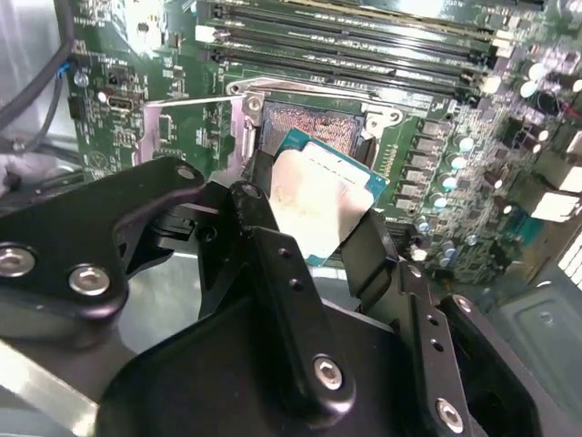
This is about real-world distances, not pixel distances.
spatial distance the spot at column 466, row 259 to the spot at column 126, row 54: 27 centimetres.
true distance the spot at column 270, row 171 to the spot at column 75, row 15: 15 centimetres.
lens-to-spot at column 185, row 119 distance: 22 centimetres.
